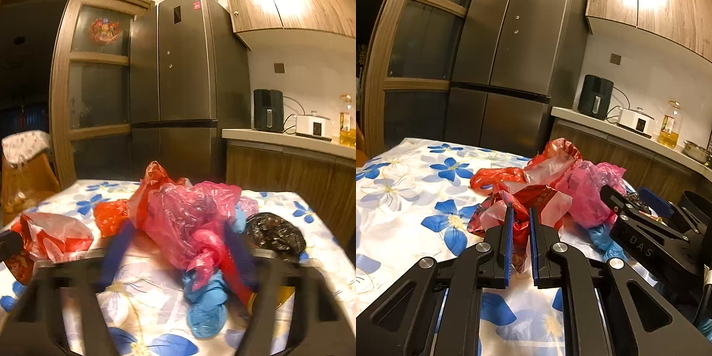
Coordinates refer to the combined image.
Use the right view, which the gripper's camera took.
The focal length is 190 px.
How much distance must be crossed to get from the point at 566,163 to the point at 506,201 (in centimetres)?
15.9

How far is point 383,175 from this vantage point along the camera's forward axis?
0.253 m

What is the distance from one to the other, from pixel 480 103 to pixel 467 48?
0.417 meters

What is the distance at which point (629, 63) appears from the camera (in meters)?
1.134

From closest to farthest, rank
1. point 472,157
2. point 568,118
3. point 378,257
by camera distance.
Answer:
point 378,257 < point 472,157 < point 568,118

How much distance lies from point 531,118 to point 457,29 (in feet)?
2.999

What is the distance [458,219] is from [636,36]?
60.19 inches

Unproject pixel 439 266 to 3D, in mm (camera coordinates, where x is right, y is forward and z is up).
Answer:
(-42, 68, -41)

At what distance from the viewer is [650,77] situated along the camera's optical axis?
43.38 inches

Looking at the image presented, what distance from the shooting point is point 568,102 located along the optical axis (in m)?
1.232

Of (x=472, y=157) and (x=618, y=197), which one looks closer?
(x=618, y=197)

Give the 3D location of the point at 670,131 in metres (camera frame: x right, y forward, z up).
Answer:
(0.972, 1.005, 0.308)

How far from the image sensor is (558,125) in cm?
100.2

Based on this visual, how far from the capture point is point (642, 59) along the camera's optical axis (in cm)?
107.6

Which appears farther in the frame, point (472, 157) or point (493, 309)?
point (472, 157)

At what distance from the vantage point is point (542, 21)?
696mm

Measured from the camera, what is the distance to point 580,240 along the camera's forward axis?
0.266 metres

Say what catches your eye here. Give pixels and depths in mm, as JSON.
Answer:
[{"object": "crumpled red-and-white bag", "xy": [548, 198], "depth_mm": 139}, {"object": "flowered table", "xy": [373, 204], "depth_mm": 184}]
